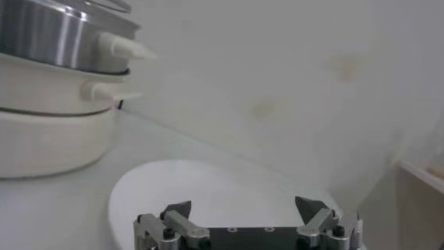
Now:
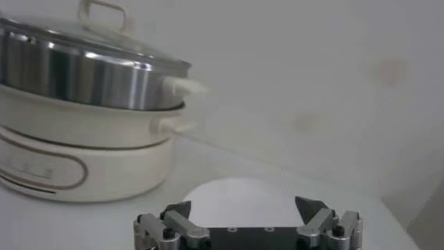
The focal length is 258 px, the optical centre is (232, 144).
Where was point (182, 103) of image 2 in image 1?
[127, 70]
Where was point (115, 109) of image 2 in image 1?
[35, 62]
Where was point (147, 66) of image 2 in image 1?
[82, 14]
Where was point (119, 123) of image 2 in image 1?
[41, 81]
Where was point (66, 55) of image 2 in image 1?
out of view
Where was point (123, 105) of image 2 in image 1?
[47, 59]
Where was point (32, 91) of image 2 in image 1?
out of view
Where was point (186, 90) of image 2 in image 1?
[128, 51]
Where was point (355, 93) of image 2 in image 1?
[313, 84]
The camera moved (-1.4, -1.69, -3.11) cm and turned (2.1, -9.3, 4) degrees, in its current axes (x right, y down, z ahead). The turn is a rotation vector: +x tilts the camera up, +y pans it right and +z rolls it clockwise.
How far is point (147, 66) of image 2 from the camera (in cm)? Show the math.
In image 1: (82, 14)
Lens distortion: small
Corrected for the turn = (82, 14) rotated by (-2.1, 9.3, -4) degrees = (128, 43)
Disparity in y = 43 - 66 = -23 px
Pixels from centre = 43 - 144 = -101 px
Depth = (focal length × move down - pixels from centre × move ahead) / disparity = (258 × (-1.69) - (-101) × (-3.11)) / (-23) = (-436.02 - 314.11) / (-23) = -750.13 / (-23) = 32.6 cm
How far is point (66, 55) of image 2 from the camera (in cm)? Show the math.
In image 1: out of view, so can't triangulate
Estimated depth ≈ 28.3 cm
